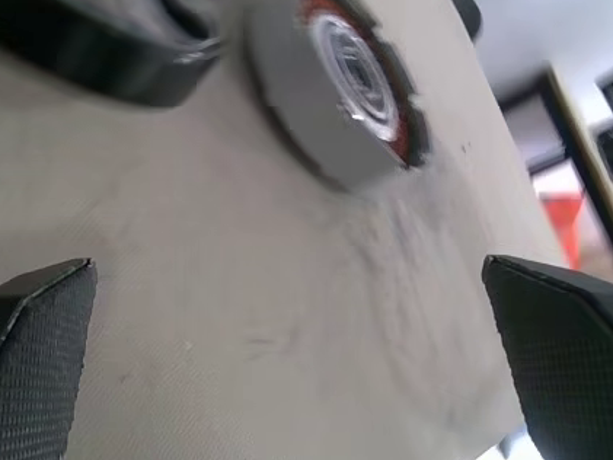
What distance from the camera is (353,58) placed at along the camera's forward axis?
22.1 centimetres

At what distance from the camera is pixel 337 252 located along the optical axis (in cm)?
21.4

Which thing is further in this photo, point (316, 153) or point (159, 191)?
point (316, 153)

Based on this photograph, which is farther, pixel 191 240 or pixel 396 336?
pixel 396 336

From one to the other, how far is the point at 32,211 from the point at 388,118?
0.148 m

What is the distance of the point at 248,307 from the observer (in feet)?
0.510

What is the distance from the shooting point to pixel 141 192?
0.140 metres

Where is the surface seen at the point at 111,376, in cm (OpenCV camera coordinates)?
(-3.9, 2.9, 11.0)

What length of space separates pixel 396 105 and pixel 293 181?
0.061 meters

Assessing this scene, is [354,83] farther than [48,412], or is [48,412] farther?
[354,83]

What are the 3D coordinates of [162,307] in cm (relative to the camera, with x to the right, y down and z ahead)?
(-3.3, 1.8, 12.9)

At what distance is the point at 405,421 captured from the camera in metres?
0.198

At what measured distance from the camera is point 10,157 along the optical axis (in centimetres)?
11.1

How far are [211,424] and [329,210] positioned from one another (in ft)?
0.373

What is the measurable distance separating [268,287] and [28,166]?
0.253ft

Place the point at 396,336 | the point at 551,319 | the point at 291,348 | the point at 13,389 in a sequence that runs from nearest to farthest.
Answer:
the point at 13,389
the point at 551,319
the point at 291,348
the point at 396,336

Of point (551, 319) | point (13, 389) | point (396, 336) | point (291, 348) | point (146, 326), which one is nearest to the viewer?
point (13, 389)

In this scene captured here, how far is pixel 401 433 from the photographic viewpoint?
0.628ft

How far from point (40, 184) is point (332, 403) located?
0.102 meters

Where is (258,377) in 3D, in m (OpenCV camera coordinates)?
(-0.013, 0.038, 0.146)

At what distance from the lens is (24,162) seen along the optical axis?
11.4 centimetres

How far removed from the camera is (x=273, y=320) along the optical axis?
16.2cm

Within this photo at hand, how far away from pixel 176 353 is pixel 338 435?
0.061 meters
